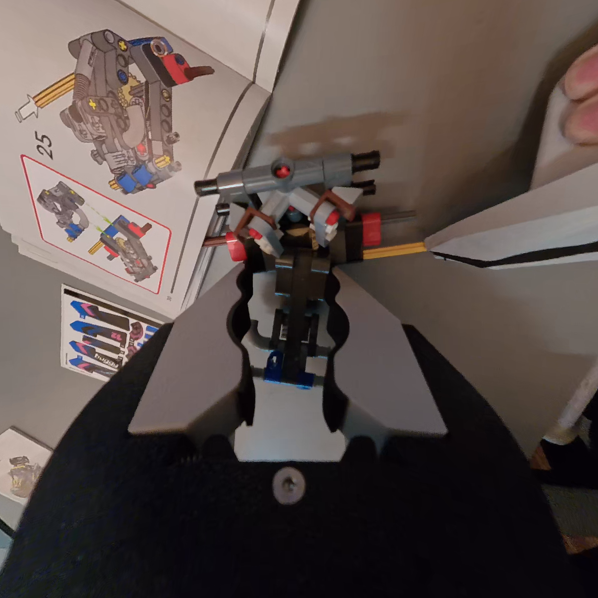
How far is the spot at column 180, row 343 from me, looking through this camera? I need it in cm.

8.5 centimetres.

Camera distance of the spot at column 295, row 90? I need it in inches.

4.5 inches.

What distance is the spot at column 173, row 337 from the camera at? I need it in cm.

8.7 centimetres.

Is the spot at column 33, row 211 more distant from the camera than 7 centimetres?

Yes.

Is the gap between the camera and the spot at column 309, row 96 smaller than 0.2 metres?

Yes.

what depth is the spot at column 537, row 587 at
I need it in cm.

4.1 centimetres.

